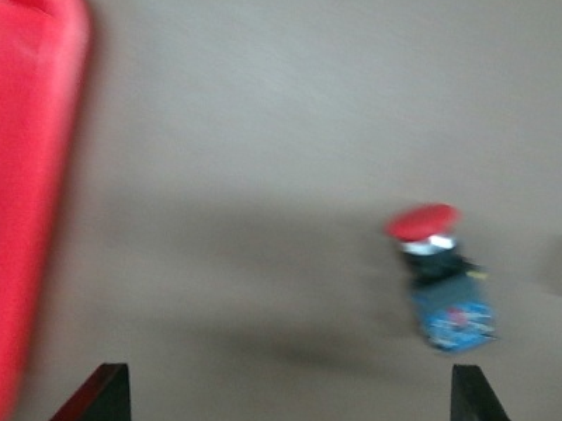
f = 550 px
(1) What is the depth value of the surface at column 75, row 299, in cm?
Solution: 32.4
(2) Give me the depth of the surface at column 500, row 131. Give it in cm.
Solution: 30.8
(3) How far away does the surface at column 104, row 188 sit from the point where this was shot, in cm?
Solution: 31.6
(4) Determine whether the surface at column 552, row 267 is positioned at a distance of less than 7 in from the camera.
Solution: No.
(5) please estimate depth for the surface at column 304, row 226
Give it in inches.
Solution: 12.5
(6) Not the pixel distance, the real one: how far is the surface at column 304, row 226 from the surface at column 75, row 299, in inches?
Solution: 5.4
